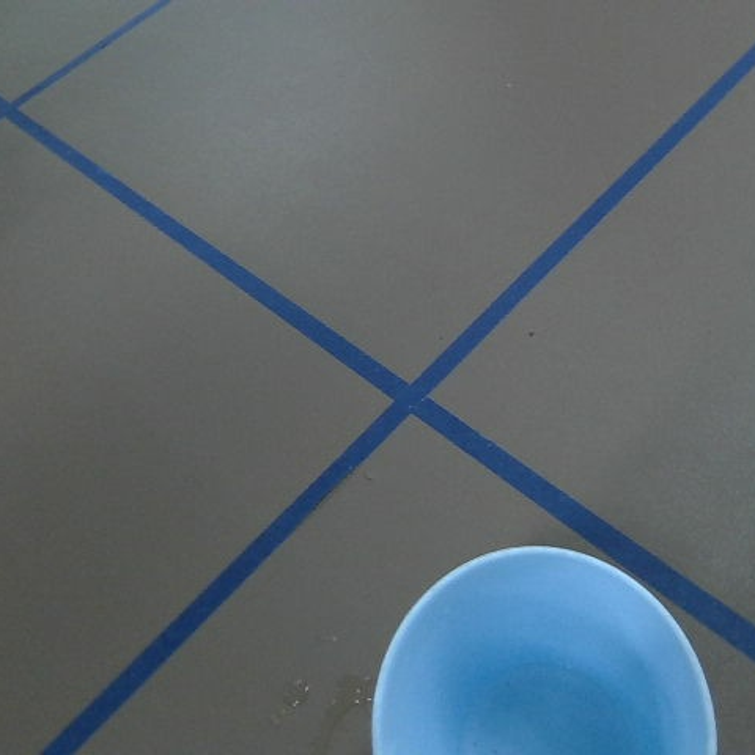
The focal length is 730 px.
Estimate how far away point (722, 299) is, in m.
0.312
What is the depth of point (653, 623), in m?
0.179
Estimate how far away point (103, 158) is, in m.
0.450
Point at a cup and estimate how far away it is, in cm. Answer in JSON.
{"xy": [535, 651], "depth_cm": 22.5}
